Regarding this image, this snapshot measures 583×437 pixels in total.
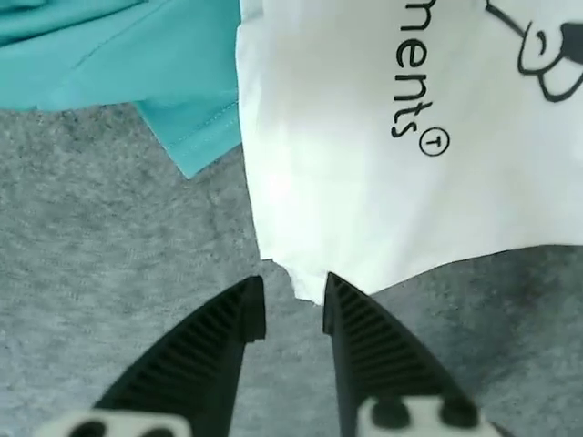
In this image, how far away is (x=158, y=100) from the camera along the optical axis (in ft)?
0.61

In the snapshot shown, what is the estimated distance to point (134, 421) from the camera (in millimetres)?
72

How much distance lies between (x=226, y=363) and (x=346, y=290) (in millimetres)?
42

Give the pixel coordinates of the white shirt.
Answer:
(383, 164)

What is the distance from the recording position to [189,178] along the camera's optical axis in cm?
20.9

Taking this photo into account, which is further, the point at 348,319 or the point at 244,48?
the point at 244,48

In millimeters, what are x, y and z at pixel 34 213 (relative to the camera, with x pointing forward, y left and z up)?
(216, 129, 1)

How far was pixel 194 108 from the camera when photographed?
193 mm

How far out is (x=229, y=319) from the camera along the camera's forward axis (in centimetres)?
11.2

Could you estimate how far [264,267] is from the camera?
0.23m

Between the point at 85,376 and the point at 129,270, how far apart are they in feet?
0.29

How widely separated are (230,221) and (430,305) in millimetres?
122

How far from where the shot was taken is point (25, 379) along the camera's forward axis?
0.27m

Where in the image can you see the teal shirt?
[138, 55]

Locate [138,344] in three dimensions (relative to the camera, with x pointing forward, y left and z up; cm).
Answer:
(25.4, 8.8, -7.9)

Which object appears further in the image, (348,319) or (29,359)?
(29,359)

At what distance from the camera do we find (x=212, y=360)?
96 millimetres

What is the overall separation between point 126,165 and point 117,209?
0.03 meters

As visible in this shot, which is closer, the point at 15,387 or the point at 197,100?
the point at 197,100
